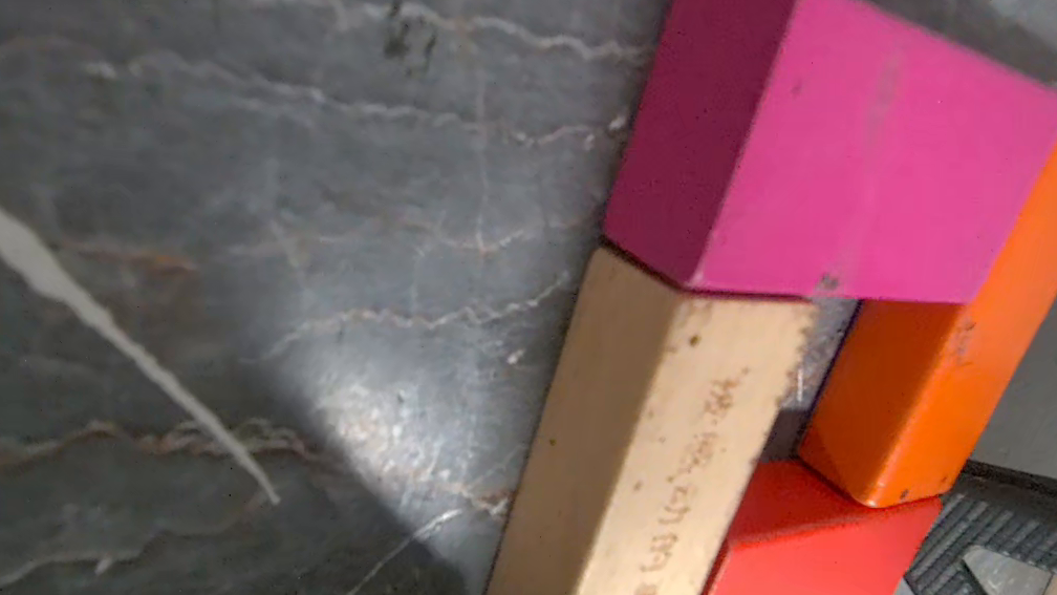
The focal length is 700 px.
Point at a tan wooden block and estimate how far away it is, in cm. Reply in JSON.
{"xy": [677, 364], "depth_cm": 7.4}
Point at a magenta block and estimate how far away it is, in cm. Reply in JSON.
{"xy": [838, 150], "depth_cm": 7.1}
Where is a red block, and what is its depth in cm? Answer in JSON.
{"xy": [817, 552], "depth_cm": 10.6}
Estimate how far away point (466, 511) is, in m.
0.089
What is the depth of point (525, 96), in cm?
7.0
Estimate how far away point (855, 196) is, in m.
0.076
